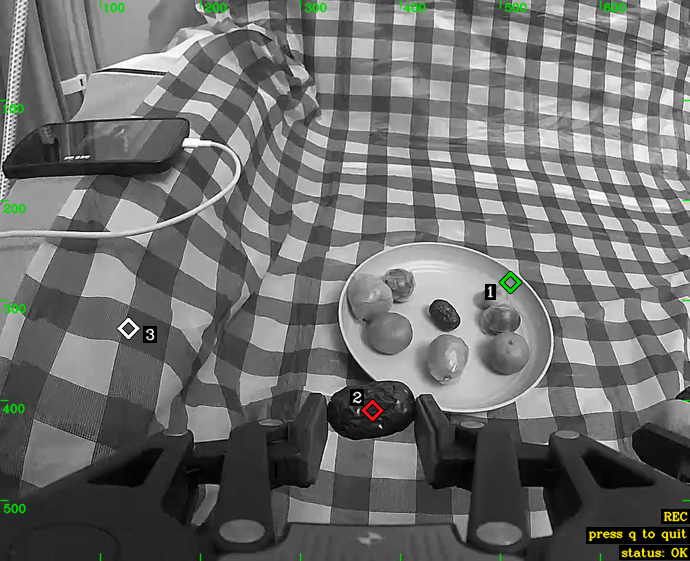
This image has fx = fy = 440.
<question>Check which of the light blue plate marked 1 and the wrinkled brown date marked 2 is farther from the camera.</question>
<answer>The light blue plate, I'd say.</answer>
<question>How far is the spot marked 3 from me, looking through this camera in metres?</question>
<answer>The depth is 0.224 m.</answer>
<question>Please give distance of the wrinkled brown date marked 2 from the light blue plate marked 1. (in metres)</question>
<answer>approx 0.339 m</answer>
